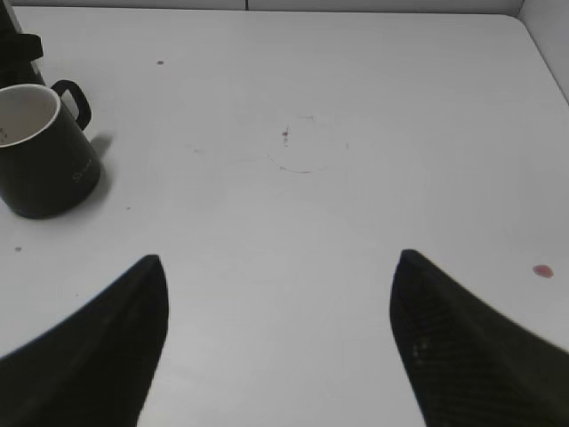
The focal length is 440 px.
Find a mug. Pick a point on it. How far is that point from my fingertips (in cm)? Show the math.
Where the fingertips would meet: pixel (282, 288), depth: about 12.1 cm
Mug: pixel (44, 151), depth: about 35.0 cm
Ahead = object depth - fingertip depth = 35.0 - 12.1 = 22.9 cm
Right of the fingertips: about -19.1 cm
Down from the fingertips: about -6.2 cm
Distance = sqrt(ahead^2 + right^2 + down^2) = sqrt(22.9^2 + (-19.1)^2 + (-6.2)^2) = 30.5 cm
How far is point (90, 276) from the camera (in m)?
0.366
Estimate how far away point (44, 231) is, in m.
0.395
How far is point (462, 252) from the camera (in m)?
0.374
